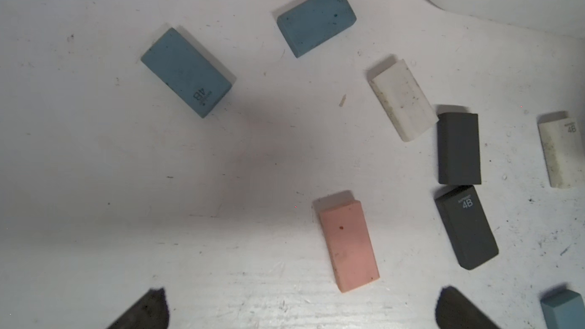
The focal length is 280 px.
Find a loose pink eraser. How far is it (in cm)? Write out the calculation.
Pixel: (348, 246)
Edge pixels: (329, 251), (370, 241)
Apparent size = √((370 − 329)² + (251 − 241)²) = 42 px
Real size ≈ 2.5 cm
Depth = focal length × real size / apparent size = 280 × 2.5 / 42 = 16.7 cm
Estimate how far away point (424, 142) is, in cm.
18.8
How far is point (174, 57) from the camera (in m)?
0.157
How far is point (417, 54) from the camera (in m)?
0.192
